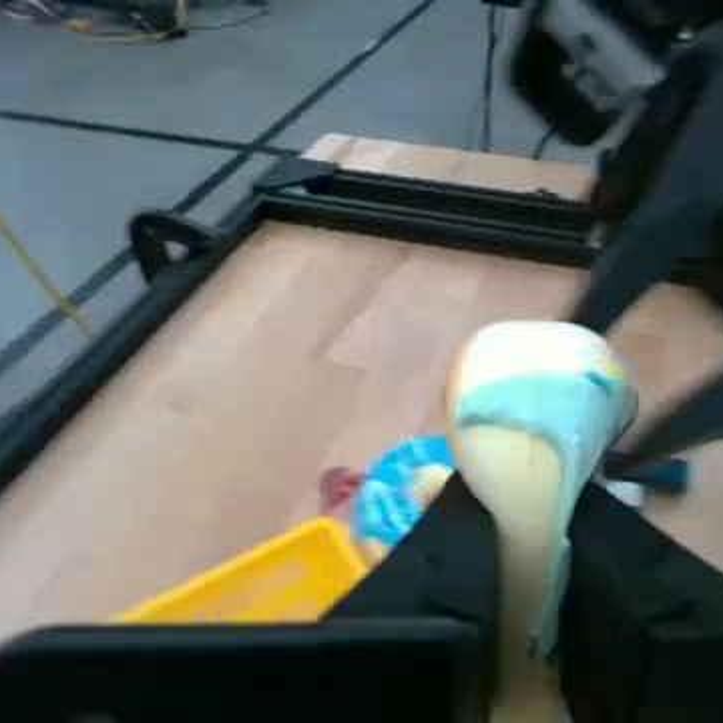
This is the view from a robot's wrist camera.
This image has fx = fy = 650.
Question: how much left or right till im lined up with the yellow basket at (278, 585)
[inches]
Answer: Approximately 3.3 in left.

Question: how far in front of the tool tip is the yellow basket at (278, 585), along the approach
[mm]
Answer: Roughly 129 mm ahead of the tips.

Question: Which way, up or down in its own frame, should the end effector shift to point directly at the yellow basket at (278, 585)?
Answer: Move the gripper down.

